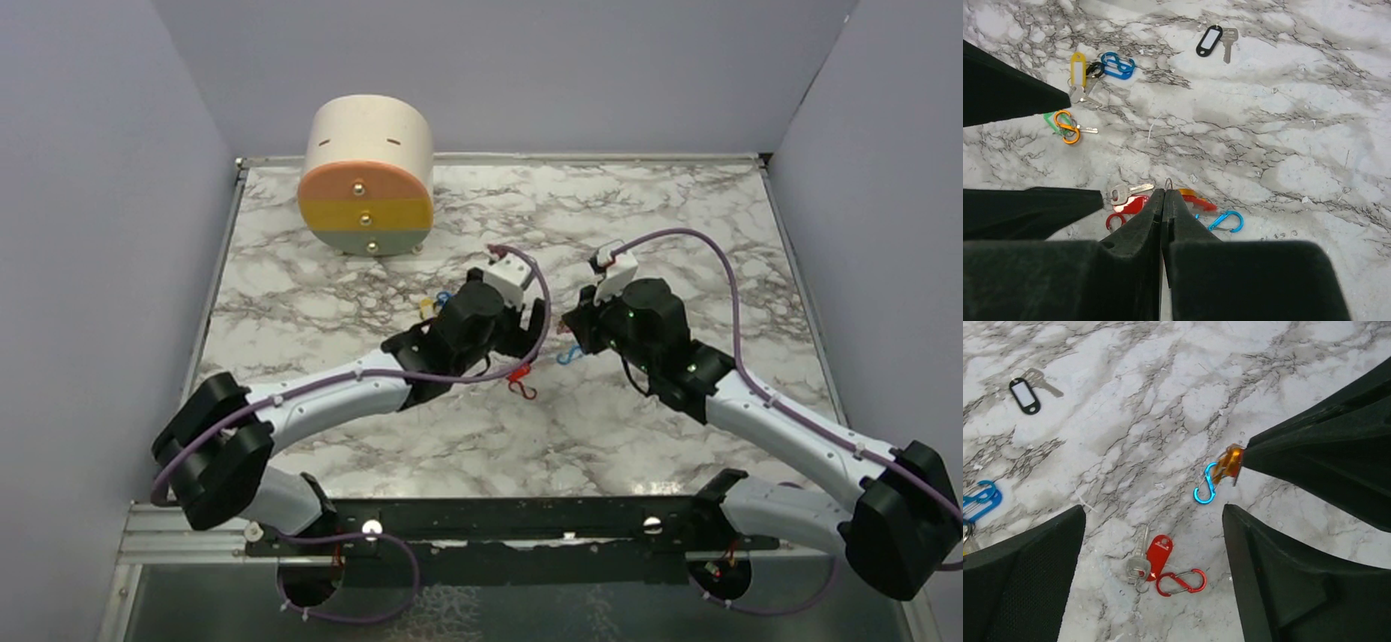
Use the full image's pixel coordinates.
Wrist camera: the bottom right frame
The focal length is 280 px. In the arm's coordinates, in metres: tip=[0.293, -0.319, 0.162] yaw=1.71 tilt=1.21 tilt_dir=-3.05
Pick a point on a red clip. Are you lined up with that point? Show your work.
Red clip: pixel (1181, 582)
Spot straight below the gripper: (1143, 539)
Gap right in the picture ≈ 0.039 m
Gap up in the picture ≈ -0.042 m
Picture right, in the arm's axes = (cos(yaw), sin(yaw)) = (cos(1.71), sin(1.71)) = (-0.139, 0.990)
Picture up, in the arm's axes = (-sin(yaw), cos(yaw)) = (-0.990, -0.139)
Move = gap right * picture right + gap up * picture up = 0.039 * (-0.139, 0.990) + (-0.042) * (-0.990, -0.139) = (0.036, 0.044) m
Goal = tip + move = (0.293, -0.319) + (0.036, 0.044) = (0.329, -0.275) m
Distance to move = sqrt(0.036^2 + 0.044^2) = 0.057 m
Lined up (within 0.02 m)? 0.057 >= 0.02, so no
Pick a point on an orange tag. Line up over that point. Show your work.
Orange tag: pixel (1230, 462)
Spot straight below the gripper: (1143, 539)
Gap right in the picture ≈ 0.047 m
Gap up in the picture ≈ 0.033 m
Picture right, in the arm's axes = (cos(yaw), sin(yaw)) = (cos(1.71), sin(1.71)) = (-0.139, 0.990)
Picture up, in the arm's axes = (-sin(yaw), cos(yaw)) = (-0.990, -0.139)
Move = gap right * picture right + gap up * picture up = 0.047 * (-0.139, 0.990) + 0.033 * (-0.990, -0.139) = (-0.039, 0.042) m
Goal = tip + move = (0.293, -0.319) + (-0.039, 0.042) = (0.254, -0.277) m
Distance to move = sqrt((-0.039)^2 + 0.042^2) = 0.057 m
Lined up to begin with (within 0.02 m)? 0.057 >= 0.02, so no
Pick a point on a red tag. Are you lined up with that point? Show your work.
Red tag: pixel (1159, 552)
Spot straight below the gripper: (1143, 539)
Gap right in the picture ≈ 0.017 m
Gap up in the picture ≈ -0.011 m
Picture right, in the arm's axes = (cos(yaw), sin(yaw)) = (cos(1.71), sin(1.71)) = (-0.139, 0.990)
Picture up, in the arm's axes = (-sin(yaw), cos(yaw)) = (-0.990, -0.139)
Move = gap right * picture right + gap up * picture up = 0.017 * (-0.139, 0.990) + (-0.011) * (-0.990, -0.139) = (0.009, 0.018) m
Goal = tip + move = (0.293, -0.319) + (0.009, 0.018) = (0.302, -0.301) m
Distance to move = sqrt(0.009^2 + 0.018^2) = 0.02012 m
Lined up (within 0.02 m)? 0.02012 >= 0.02, so no
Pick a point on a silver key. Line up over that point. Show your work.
Silver key: pixel (1139, 561)
Spot straight below the gripper: (1143, 539)
Gap right in the picture ≈ -0.004 m
Gap up in the picture ≈ -0.021 m
Picture right, in the arm's axes = (cos(yaw), sin(yaw)) = (cos(1.71), sin(1.71)) = (-0.139, 0.990)
Picture up, in the arm's axes = (-sin(yaw), cos(yaw)) = (-0.990, -0.139)
Move = gap right * picture right + gap up * picture up = -0.004 * (-0.139, 0.990) + (-0.021) * (-0.990, -0.139) = (0.021, -0.001) m
Goal = tip + move = (0.293, -0.319) + (0.021, -0.001) = (0.314, -0.320) m
Distance to move = sqrt(0.021^2 + (-0.001)^2) = 0.021 m
Lined up to begin with (within 0.02 m)? 0.021 >= 0.02, so no
